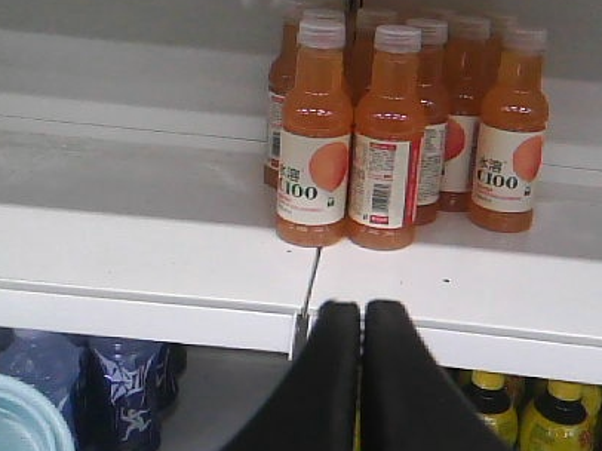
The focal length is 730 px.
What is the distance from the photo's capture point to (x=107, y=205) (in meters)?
0.731

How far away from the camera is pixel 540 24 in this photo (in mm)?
791

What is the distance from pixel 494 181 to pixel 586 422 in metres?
0.236

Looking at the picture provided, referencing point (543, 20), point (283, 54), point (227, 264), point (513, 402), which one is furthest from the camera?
point (543, 20)

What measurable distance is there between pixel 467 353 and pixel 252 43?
45.6 cm

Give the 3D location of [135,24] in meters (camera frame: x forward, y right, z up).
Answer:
(0.851, -0.190, 0.232)

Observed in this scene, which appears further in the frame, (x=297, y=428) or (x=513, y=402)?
(x=513, y=402)

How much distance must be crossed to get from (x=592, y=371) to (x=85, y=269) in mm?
406

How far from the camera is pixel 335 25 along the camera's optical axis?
0.604 meters

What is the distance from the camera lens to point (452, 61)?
0.704 m

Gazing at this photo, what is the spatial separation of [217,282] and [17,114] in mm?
444

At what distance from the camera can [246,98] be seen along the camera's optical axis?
86.9 cm

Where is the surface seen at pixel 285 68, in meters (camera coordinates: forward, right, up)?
(0.734, -0.016, 0.158)

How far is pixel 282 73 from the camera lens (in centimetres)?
74.0

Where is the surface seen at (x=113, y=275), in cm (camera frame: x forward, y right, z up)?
(61.1, -15.0, -3.9)

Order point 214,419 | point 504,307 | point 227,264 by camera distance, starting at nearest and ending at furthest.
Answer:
point 504,307, point 227,264, point 214,419

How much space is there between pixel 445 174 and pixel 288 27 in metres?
0.220

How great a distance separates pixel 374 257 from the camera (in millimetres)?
658

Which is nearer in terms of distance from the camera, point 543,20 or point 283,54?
point 283,54

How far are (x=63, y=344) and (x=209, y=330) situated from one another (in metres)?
0.214

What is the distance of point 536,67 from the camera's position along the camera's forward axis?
2.180 feet

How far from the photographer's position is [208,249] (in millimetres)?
656

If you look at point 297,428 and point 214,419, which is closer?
point 297,428
